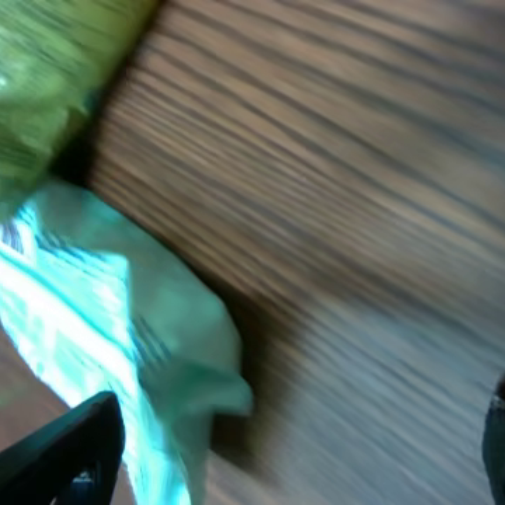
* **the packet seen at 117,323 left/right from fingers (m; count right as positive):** -0.046
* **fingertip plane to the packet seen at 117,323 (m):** 0.023
